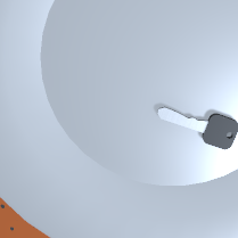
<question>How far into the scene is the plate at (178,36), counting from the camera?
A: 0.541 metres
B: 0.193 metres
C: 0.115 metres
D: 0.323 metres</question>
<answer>B</answer>
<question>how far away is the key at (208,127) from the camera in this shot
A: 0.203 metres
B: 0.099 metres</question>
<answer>A</answer>
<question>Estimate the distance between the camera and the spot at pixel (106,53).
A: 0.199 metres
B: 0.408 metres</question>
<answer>A</answer>
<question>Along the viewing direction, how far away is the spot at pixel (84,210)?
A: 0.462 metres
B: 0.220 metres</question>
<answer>B</answer>
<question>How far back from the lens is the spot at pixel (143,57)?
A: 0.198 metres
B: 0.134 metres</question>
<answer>A</answer>
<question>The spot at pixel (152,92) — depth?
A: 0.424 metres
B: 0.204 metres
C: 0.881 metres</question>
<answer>B</answer>
